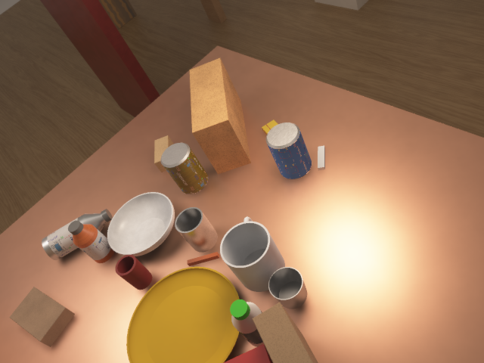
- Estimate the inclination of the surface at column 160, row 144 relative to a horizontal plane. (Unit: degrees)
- 0 degrees
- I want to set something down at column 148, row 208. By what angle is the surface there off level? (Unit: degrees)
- 36 degrees
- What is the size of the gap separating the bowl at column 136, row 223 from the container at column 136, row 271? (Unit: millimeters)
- 16 millimetres
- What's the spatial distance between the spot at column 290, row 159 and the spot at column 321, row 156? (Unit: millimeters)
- 94 millimetres
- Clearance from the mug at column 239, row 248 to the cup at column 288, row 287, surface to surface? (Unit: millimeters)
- 7 millimetres
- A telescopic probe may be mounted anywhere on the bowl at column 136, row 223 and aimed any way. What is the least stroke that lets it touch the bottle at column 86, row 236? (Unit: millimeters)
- 10 millimetres
